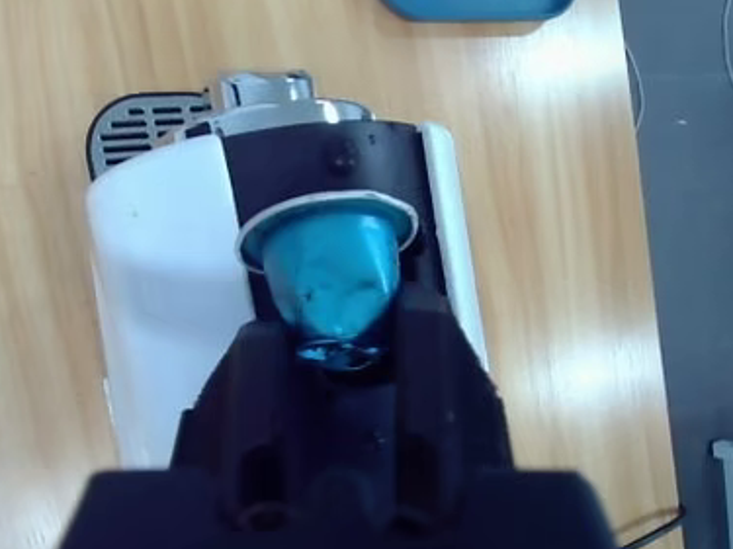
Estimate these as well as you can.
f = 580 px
Operator: distance from camera to the blue capsule at [331, 274] (meters)?
Robot: 0.104 m
Operator: distance from camera to pixel [374, 127] (meters)?
Robot: 0.137 m
Operator: distance from camera to pixel [710, 290] (meters)?
Robot: 1.663 m
Operator: distance from camera to pixel [718, 505] (meters)?
Robot: 1.626 m
Operator: distance from camera to pixel [665, 465] (meters)?
Robot: 0.480 m
Operator: distance from camera to pixel [331, 276] (meters)?
Robot: 0.104 m
Operator: What's the range from the camera to pixel [655, 422] (meters)?
Robot: 0.478 m
Operator: How far into the scene is pixel [81, 450], counting from the camera (meters)?
Robot: 0.293 m
